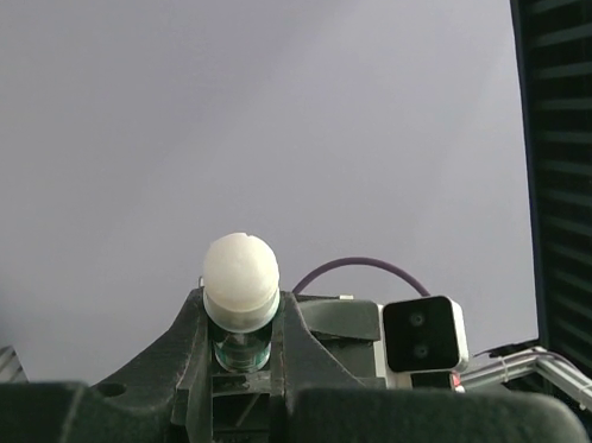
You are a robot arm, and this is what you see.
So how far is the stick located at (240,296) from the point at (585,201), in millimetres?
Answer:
About 3041 millimetres.
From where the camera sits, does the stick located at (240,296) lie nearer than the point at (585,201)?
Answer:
yes
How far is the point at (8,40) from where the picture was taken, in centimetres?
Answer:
About 66.2 centimetres.
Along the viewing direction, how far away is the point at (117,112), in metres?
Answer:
Roughly 0.707 metres.
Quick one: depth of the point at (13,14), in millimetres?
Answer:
Depth: 656 millimetres.
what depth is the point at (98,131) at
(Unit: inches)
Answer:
It's about 27.9 inches away.
